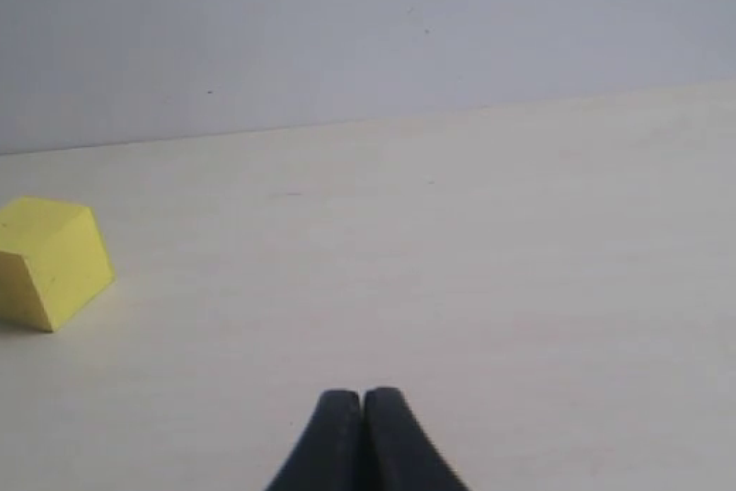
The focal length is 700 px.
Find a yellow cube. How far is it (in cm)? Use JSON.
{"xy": [36, 261], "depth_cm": 42.2}
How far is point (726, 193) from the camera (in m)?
0.525
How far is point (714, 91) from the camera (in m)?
0.679
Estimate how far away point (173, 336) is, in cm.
43.5
